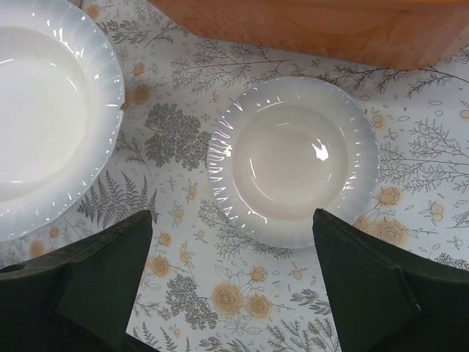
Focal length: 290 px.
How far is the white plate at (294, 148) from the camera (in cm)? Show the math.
Real size ~ 17.7 cm
Edge pixels: (217, 200), (367, 120)
Size in pixels = sqrt((367 - 217)**2 + (200 - 120)**2) = 170 px
Depth = focal length * real size / size in pixels = 290 * 17.7 / 170 = 30.2 cm
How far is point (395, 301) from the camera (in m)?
0.07
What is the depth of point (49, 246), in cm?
48.3
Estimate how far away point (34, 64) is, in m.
0.26
